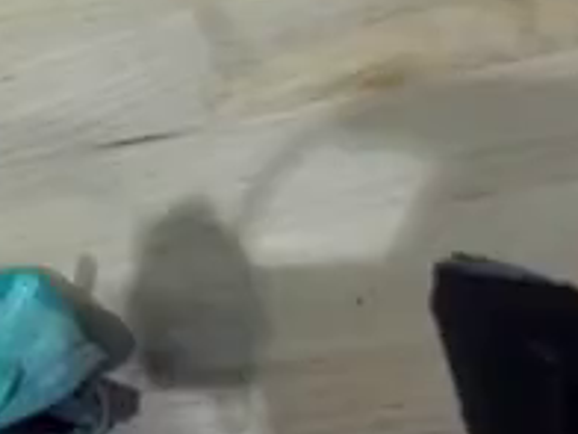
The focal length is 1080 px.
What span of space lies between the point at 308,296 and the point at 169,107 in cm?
8.9

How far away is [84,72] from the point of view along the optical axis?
412mm

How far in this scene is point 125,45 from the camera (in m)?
0.411

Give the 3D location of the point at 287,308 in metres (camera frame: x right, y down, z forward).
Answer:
(-0.001, 0.034, 0.404)

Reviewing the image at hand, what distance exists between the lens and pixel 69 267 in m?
0.410

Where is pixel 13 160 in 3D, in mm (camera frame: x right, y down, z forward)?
(-108, -22, 413)

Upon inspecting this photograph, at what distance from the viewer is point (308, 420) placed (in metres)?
0.402

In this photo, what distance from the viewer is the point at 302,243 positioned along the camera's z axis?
0.404 m

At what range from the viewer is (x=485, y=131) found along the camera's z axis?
0.400m

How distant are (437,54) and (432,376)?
4.62 inches

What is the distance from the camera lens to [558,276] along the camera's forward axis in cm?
39.7

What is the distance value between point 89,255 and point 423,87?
0.460ft

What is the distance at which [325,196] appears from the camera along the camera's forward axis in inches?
15.90

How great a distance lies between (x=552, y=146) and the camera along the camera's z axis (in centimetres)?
39.8

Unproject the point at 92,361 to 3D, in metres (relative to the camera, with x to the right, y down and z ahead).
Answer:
(-0.066, 0.049, 0.358)

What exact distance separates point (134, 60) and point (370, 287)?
124 mm
